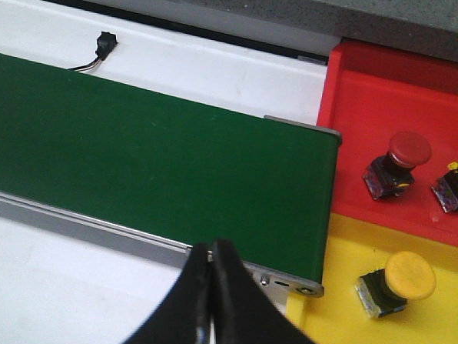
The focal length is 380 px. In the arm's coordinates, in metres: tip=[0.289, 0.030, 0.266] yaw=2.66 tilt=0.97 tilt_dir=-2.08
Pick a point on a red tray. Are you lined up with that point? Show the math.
Red tray: at (358, 108)
Spot straight below the gripper: below the picture
Error right in the picture ≈ 0.189 m
Error up in the picture ≈ 0.292 m
Picture right, in the arm's axes = (cos(yaw), sin(yaw)) = (cos(2.66), sin(2.66)) = (-0.886, 0.463)
Picture up, in the arm's axes = (-sin(yaw), cos(yaw)) = (-0.463, -0.886)
Move = error right × picture right + error up × picture up = 0.189 × (-0.886, 0.463) + 0.292 × (-0.463, -0.886) = (-0.303, -0.171) m
New position = tip + move = (0.289, 0.030) + (-0.303, -0.171) = (-0.014, -0.141) m
Length of the move = √((-0.303)² + (-0.171)²) = 0.348 m
Lined up (within 0.02 m)? 0.348 ≥ 0.02, so no
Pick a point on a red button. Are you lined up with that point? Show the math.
Red button: at (402, 160)
Spot straight below the gripper: below the picture
Error right in the picture ≈ 0.178 m
Error up in the picture ≈ 0.165 m
Picture right, in the arm's axes = (cos(yaw), sin(yaw)) = (cos(2.66), sin(2.66)) = (-0.886, 0.463)
Picture up, in the arm's axes = (-sin(yaw), cos(yaw)) = (-0.463, -0.886)
Move = error right × picture right + error up × picture up = 0.178 × (-0.886, 0.463) + 0.165 × (-0.463, -0.886) = (-0.234, -0.064) m
New position = tip + move = (0.289, 0.030) + (-0.234, -0.064) = (0.055, -0.034) m
Length of the move = √((-0.234)² + (-0.064)²) = 0.243 m
Lined up (within 0.02 m)? 0.243 ≥ 0.02, so no
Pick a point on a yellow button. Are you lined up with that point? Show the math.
Yellow button: at (400, 281)
Spot straight below the gripper: below the picture
Error right in the picture ≈ 0.144 m
Error up in the picture ≈ 0.054 m
Picture right, in the arm's axes = (cos(yaw), sin(yaw)) = (cos(2.66), sin(2.66)) = (-0.886, 0.463)
Picture up, in the arm's axes = (-sin(yaw), cos(yaw)) = (-0.463, -0.886)
Move = error right × picture right + error up × picture up = 0.144 × (-0.886, 0.463) + 0.054 × (-0.463, -0.886) = (-0.153, 0.019) m
New position = tip + move = (0.289, 0.030) + (-0.153, 0.019) = (0.136, 0.049) m
Length of the move = √((-0.153)² + 0.019²) = 0.154 m
Lined up (within 0.02 m)? 0.154 ≥ 0.02, so no
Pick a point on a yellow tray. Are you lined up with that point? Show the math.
Yellow tray: at (335, 308)
Spot straight below the gripper: below the picture
Error right in the picture ≈ 0.118 m
Error up in the picture ≈ 0.054 m
Picture right, in the arm's axes = (cos(yaw), sin(yaw)) = (cos(2.66), sin(2.66)) = (-0.886, 0.463)
Picture up, in the arm's axes = (-sin(yaw), cos(yaw)) = (-0.463, -0.886)
Move = error right × picture right + error up × picture up = 0.118 × (-0.886, 0.463) + 0.054 × (-0.463, -0.886) = (-0.130, 0.007) m
New position = tip + move = (0.289, 0.030) + (-0.130, 0.007) = (0.159, 0.037) m
Length of the move = √((-0.130)² + 0.007²) = 0.130 m
Lined up (within 0.02 m)? 0.130 ≥ 0.02, so no
